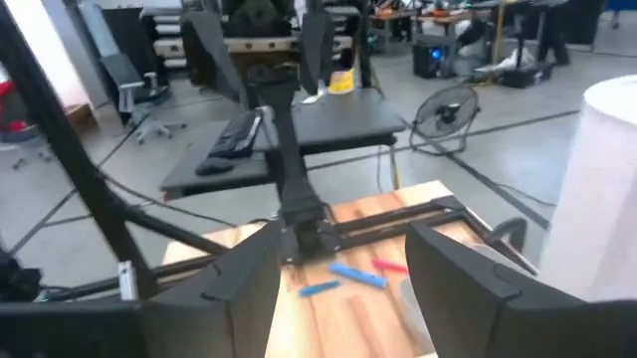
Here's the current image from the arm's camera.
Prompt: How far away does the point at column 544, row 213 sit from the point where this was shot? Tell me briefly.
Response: The range from the camera to the point at column 544, row 213 is 2067 mm.

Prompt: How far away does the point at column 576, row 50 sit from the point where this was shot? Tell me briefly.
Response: The range from the camera to the point at column 576, row 50 is 5320 mm.

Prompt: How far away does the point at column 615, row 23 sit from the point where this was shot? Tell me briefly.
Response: The range from the camera to the point at column 615, row 23 is 5554 mm.

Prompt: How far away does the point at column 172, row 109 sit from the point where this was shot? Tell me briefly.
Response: The range from the camera to the point at column 172, row 109 is 5835 mm.

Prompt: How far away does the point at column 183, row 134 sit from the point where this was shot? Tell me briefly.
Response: The range from the camera to the point at column 183, row 134 is 4824 mm.

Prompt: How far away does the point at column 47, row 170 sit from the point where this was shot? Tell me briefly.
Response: The range from the camera to the point at column 47, row 170 is 4117 mm.

